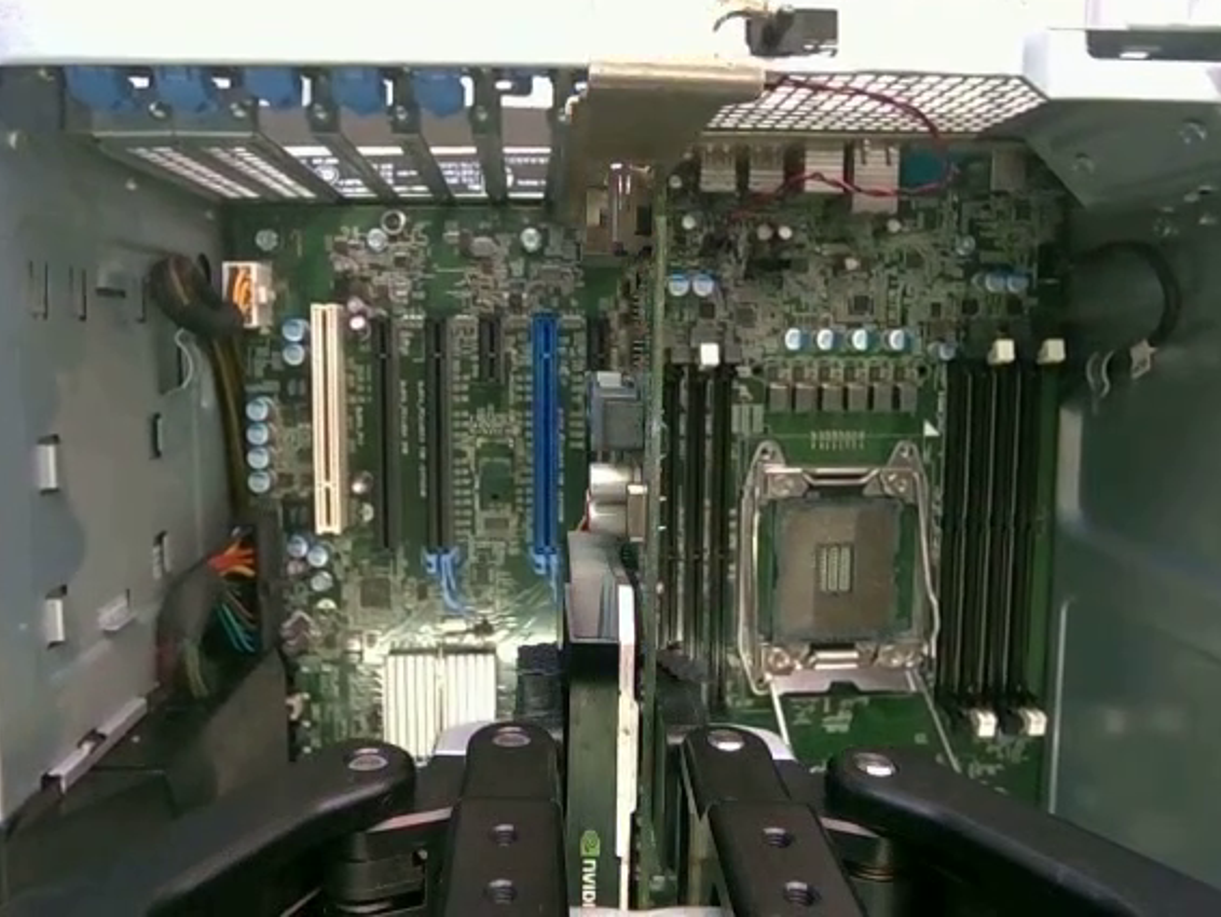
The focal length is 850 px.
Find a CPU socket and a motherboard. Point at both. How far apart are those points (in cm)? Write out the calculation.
CPU socket: pixel (835, 598), depth ≈ 33.9 cm
Motherboard: pixel (467, 367), depth ≈ 32.8 cm
Difference in the image plane ≈ 17.2 cm
Depth difference = 33.9 − 32.8 = 1.1 cm
Total distance = √(difference in the image plane² + depth difference²) = √(17.2² + 1.1²) = 17.2 cm
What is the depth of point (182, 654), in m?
0.26
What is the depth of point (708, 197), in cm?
32.4
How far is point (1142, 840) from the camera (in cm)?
29.4
